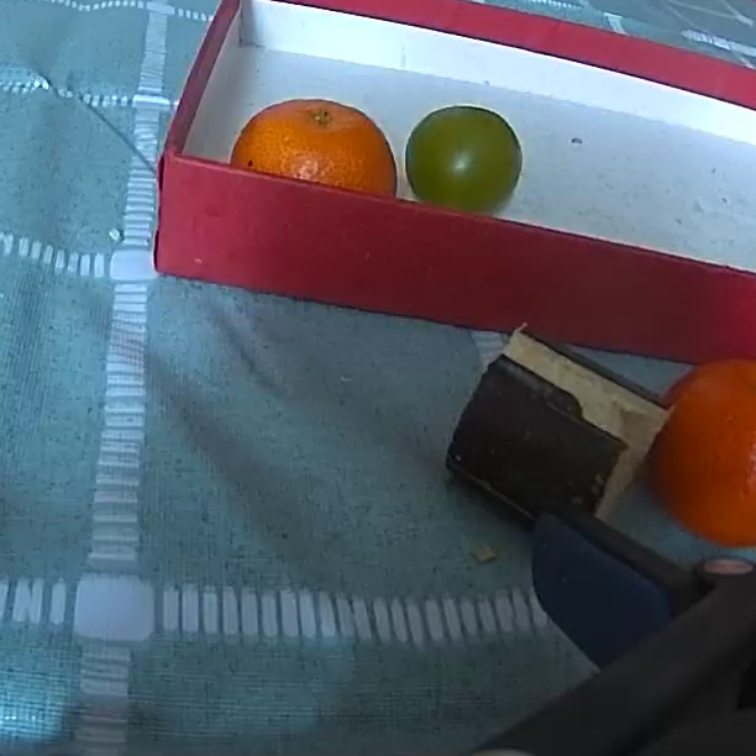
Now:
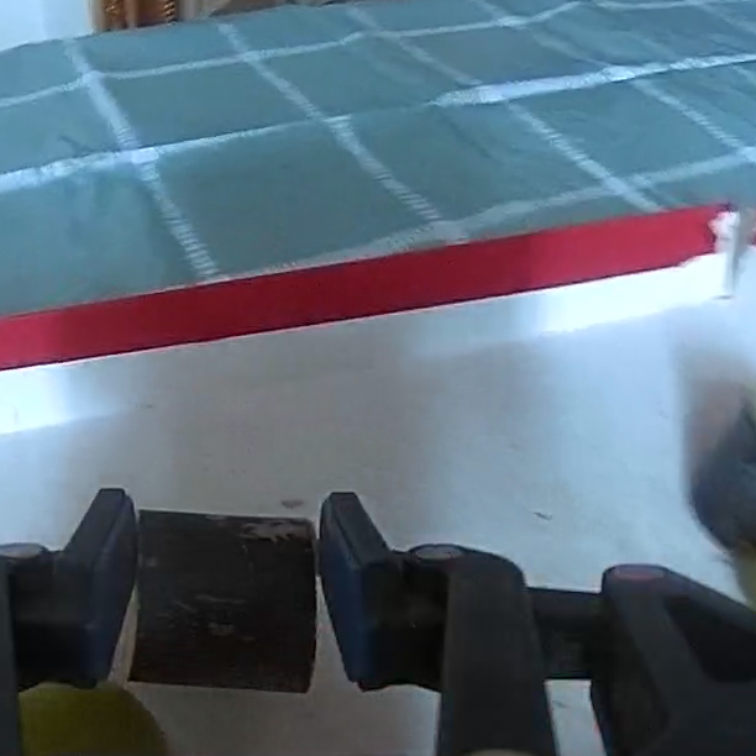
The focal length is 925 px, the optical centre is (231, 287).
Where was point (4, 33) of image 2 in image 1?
out of view
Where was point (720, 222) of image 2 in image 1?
out of view
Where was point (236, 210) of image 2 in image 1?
hidden
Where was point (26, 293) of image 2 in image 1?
hidden
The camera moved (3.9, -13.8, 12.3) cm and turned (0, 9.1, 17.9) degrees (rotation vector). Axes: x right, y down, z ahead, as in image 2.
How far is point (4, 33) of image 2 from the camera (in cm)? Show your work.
Match in image 1: out of view, so can't triangulate
Depth by eye ≈ 78.5 cm
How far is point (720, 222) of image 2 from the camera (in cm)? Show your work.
Match in image 1: out of view, so can't triangulate
Depth by eye ≈ 27.3 cm
